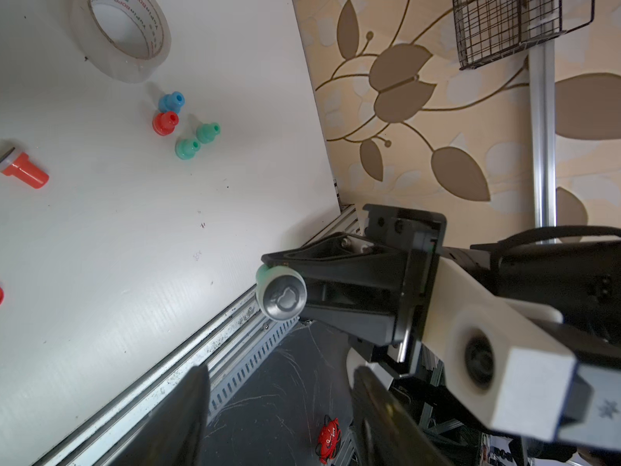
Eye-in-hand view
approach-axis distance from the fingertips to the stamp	4 cm
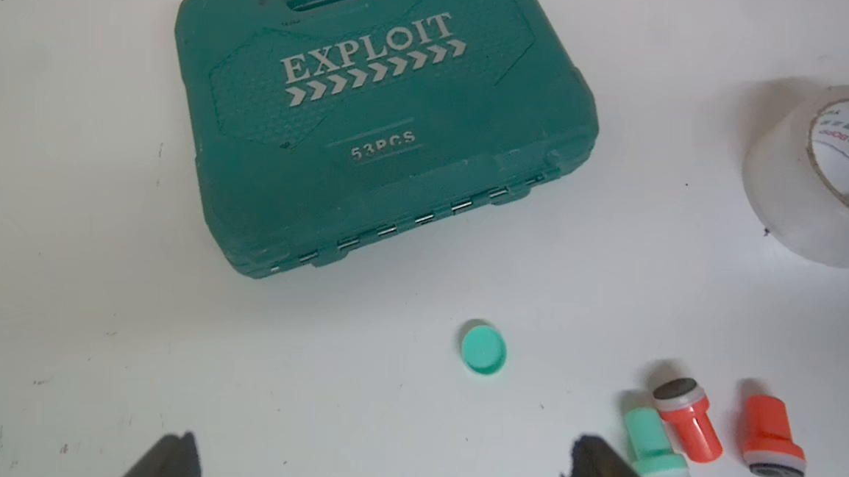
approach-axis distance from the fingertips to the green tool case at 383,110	23 cm
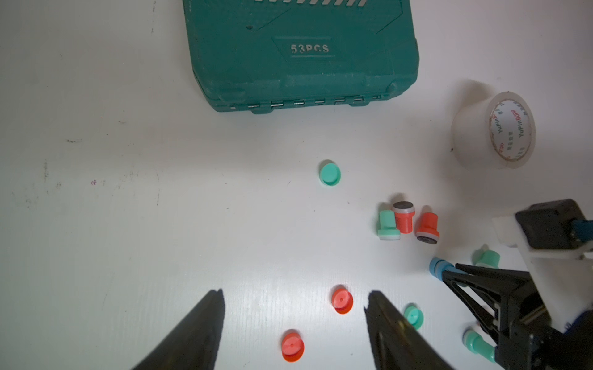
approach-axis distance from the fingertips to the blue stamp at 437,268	14 cm
